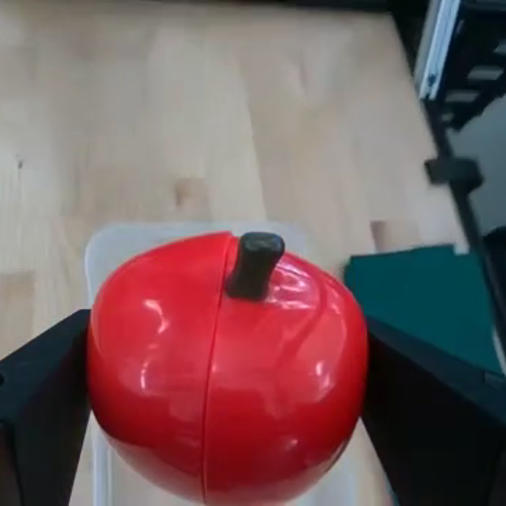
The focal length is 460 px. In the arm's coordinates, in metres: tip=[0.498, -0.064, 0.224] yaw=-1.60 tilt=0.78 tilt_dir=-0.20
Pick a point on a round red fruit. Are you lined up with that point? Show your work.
Round red fruit: at (219, 367)
Going straight down, the gripper lands at: (229, 336)
Gap right in the image: about -0.011 m
Gap up in the image: about -0.013 m
Image right, in the arm's axes = (cos(yaw), sin(yaw)) = (cos(-1.60), sin(-1.60)) = (-0.029, -1.000)
Image up, in the arm's axes = (-sin(yaw), cos(yaw)) = (1.000, -0.029)
Move = gap right * image right + gap up * image up = -0.011 * (-0.029, -1.000) + (-0.013) * (1.000, -0.029) = (-0.013, 0.011) m
Goal = tip + move = (0.498, -0.064) + (-0.013, 0.011) = (0.485, -0.053) m
Length of the move = sqrt((-0.013)^2 + 0.011^2) = 0.017 m
Lined up (within 0.02 m)? 0.017 < 0.02, so yes
